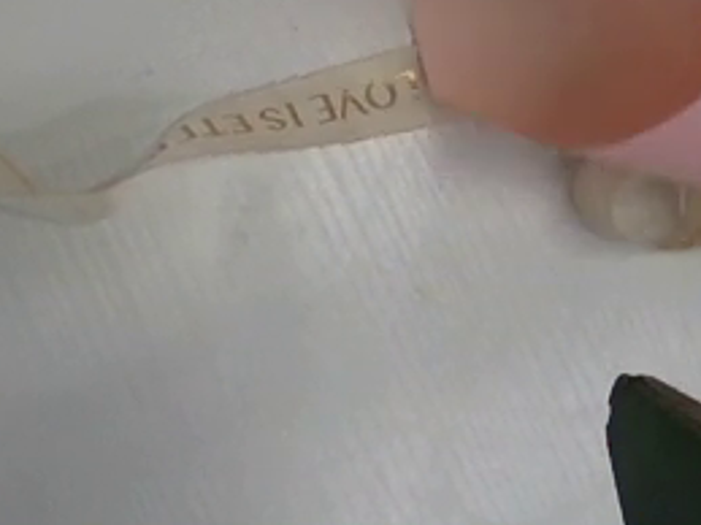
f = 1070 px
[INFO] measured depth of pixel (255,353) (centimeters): 30.9
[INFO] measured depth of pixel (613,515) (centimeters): 33.3
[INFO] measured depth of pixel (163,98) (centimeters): 30.1
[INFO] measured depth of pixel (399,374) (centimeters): 31.8
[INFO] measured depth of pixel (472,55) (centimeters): 30.5
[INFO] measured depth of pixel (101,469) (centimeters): 30.3
